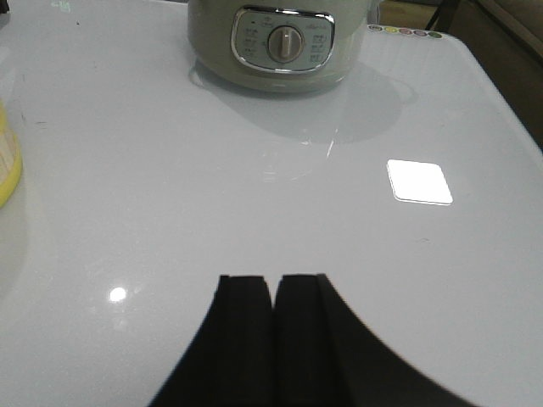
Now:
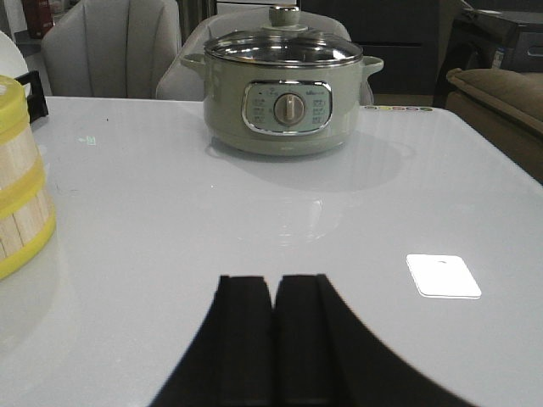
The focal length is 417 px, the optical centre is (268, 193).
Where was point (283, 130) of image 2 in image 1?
[276, 67]
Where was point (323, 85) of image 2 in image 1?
[326, 17]
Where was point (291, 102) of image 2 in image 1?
[288, 36]
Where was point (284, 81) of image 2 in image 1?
[281, 11]
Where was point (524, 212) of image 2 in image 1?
[516, 181]
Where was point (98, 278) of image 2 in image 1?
[71, 240]
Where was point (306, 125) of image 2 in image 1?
[303, 64]
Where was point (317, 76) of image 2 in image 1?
[319, 7]
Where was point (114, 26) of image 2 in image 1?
out of view
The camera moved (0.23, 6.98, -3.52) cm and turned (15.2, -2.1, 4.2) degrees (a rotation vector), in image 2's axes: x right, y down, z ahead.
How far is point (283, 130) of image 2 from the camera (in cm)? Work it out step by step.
Same point in image 1: (276, 67)
Lens distortion: small
Without the rotation = (276, 67) rotated by (-15.2, 2.1, -4.2) degrees = (286, 180)
Shift in y = 180 - 130 = 50 px
Pixels from centre = 180 - 193 = -13 px
Depth = (focal length × move down - pixels from centre × move ahead) / shift = (417 × 6.98 - (-13) × (-3.52)) / 50 = (2910.66 - 45.76) / 50 = 2864.9 / 50 = 57.3 cm
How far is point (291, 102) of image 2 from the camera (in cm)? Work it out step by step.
Same point in image 1: (288, 36)
Lens distortion: small
Without the rotation = (288, 36) rotated by (-15.2, 2.1, -4.2) degrees = (295, 152)
Shift in y = 152 - 102 = 50 px
Pixels from centre = 152 - 193 = -41 px
Depth = (focal length × move down - pixels from centre × move ahead) / shift = (417 × 6.98 - (-41) × (-3.52)) / 50 = (2910.66 - 144.32) / 50 = 2766.34 / 50 = 55.3 cm
